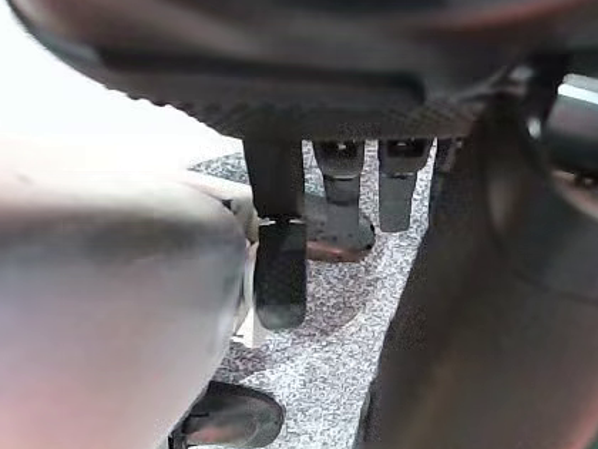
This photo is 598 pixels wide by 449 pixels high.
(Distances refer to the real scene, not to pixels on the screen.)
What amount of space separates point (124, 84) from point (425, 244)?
0.174 ft

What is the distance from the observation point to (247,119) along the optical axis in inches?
2.95

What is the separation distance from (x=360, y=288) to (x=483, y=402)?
45.4 cm

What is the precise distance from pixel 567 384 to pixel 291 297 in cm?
8.9

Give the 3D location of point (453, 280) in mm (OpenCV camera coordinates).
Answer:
(25, 9, 66)

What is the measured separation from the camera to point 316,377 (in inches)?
20.78

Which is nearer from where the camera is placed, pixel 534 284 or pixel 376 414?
pixel 534 284

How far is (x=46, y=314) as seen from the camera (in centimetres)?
7.2

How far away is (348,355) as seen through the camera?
1.726 feet

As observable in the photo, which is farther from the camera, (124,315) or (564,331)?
(124,315)

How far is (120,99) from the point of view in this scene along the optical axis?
1.671 feet

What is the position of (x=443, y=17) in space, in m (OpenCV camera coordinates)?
(0.017, -0.024, 0.050)

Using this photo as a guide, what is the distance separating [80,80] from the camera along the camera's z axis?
1.674ft

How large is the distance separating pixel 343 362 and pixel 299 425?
0.322 feet

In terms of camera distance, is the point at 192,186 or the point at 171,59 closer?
the point at 171,59

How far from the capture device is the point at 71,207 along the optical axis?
77 millimetres

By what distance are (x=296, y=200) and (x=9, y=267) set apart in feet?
0.27

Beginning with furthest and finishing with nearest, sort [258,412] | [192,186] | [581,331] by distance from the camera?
[258,412] → [192,186] → [581,331]

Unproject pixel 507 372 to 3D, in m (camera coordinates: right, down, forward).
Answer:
(0.033, 0.024, 0.064)

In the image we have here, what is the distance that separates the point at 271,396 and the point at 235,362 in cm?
6.2

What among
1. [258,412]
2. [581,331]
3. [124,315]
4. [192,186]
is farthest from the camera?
[258,412]

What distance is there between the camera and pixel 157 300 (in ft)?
0.31

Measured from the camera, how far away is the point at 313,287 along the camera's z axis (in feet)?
1.69
